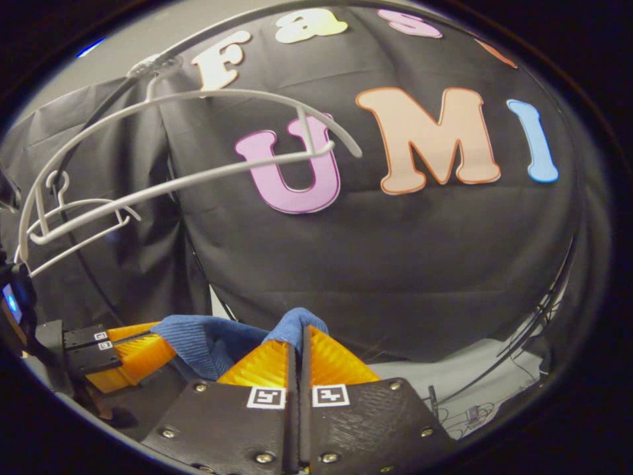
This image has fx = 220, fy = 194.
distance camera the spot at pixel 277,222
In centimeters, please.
62.3 centimeters
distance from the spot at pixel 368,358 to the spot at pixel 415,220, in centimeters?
77.9 centimeters
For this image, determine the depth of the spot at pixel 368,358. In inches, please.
32.8 inches
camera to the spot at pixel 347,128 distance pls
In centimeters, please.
44.5 centimeters
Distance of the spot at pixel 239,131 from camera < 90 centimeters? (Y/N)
Y
